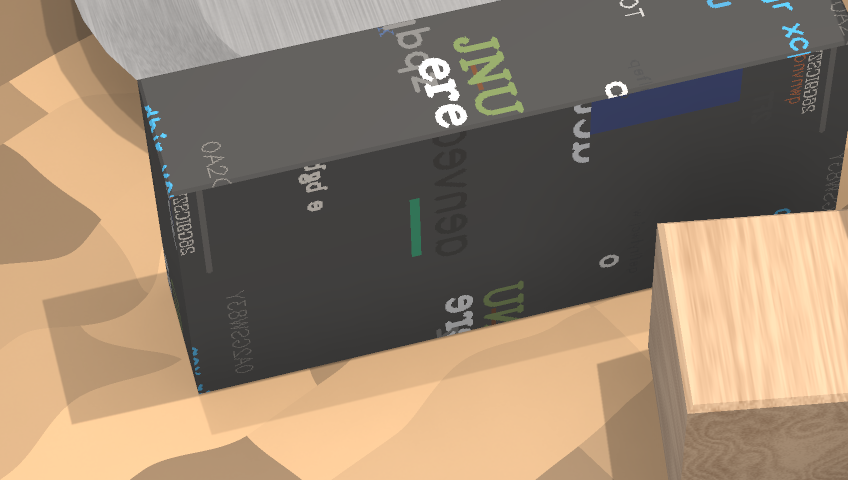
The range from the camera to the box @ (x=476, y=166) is 71.7 cm.
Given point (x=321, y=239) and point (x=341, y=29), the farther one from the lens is point (x=341, y=29).
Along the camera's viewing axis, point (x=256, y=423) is 75.8 cm out.
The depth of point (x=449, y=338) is 77.3 cm.
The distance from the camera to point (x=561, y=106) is 70.8 cm.
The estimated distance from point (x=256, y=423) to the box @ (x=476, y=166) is 9.6 cm.
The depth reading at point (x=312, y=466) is 75.0 cm.
